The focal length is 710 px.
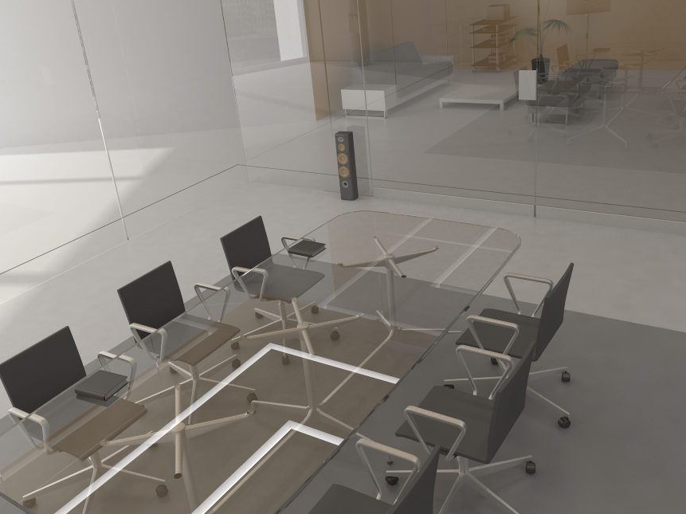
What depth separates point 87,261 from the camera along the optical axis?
6.51 metres

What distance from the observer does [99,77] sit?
633 centimetres

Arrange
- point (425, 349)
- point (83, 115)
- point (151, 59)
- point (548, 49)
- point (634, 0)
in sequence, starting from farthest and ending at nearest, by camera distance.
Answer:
point (151, 59)
point (83, 115)
point (548, 49)
point (634, 0)
point (425, 349)

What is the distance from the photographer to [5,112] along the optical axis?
5.62 metres

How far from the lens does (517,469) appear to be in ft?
11.6

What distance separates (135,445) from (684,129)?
4.73 metres

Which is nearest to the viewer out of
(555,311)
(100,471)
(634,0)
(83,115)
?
(100,471)

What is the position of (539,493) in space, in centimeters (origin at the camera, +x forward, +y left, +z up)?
(339, -93, -112)

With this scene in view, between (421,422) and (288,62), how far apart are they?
4975 millimetres

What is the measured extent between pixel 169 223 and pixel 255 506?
5.13m

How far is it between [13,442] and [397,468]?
5.99 feet

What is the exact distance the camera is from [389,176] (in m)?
7.17

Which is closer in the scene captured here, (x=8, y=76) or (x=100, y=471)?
(x=100, y=471)

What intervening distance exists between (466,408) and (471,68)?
379cm

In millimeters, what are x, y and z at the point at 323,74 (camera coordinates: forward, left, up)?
(7117, 202, 1846)

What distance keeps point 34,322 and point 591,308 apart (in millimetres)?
4170

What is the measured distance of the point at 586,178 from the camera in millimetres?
6092

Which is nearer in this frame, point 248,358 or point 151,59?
point 248,358

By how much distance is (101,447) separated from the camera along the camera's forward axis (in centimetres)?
284

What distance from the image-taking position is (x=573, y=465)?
3541mm

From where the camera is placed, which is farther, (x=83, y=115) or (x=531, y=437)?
(x=83, y=115)

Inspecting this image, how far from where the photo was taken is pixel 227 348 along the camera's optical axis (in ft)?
11.3

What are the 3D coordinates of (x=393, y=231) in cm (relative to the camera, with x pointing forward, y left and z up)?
(461, -33, 17)
